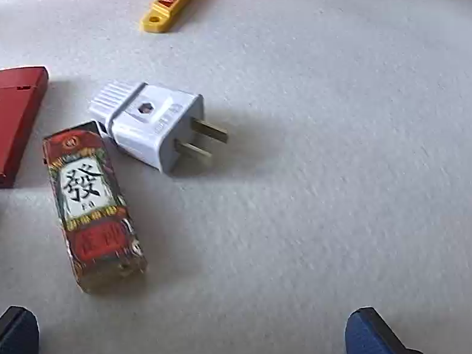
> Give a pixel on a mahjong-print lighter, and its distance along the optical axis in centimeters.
(x=94, y=207), 12 centimetres
